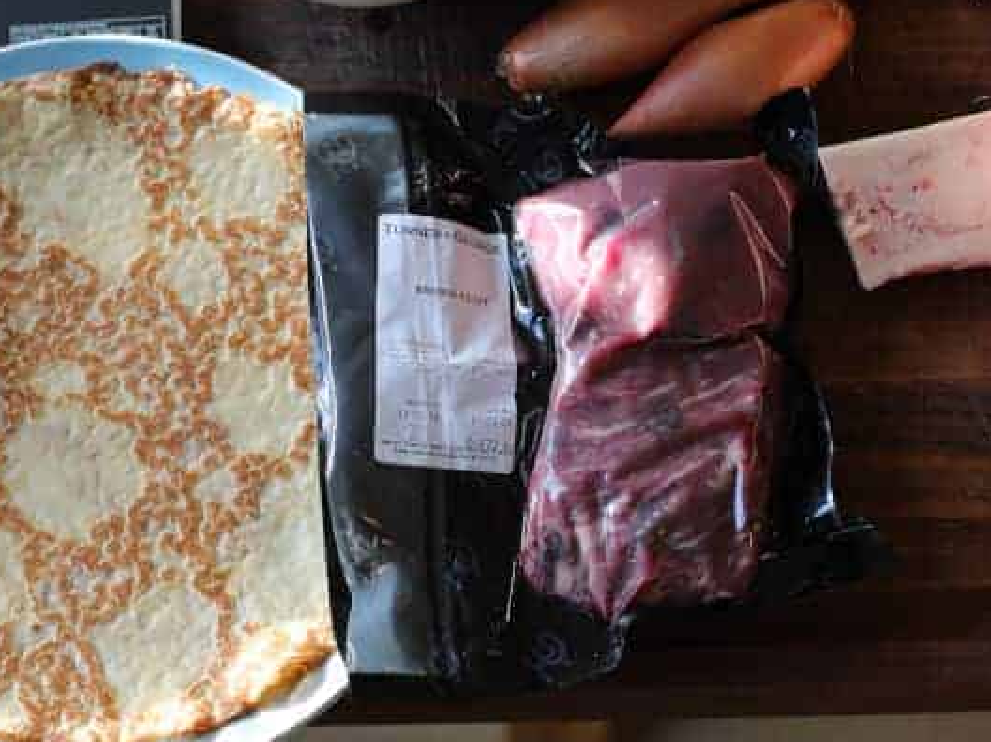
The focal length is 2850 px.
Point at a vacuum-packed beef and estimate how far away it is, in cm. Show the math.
Position in the image: (655, 380)
Opposite edges: (632, 605), (677, 164)
Span in the image = √((677 − 632)² + (605 − 164)²) = 443 px
True span ≈ 15.6 cm
Distance from the camera = focal length × true span ÷ span in the image = 2850 × 15.6 ÷ 443 = 100.4 cm
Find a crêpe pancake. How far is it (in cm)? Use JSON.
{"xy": [47, 412], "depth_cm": 102.7}
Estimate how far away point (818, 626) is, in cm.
102.5
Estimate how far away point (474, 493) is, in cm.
101.2
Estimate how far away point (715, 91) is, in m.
1.036
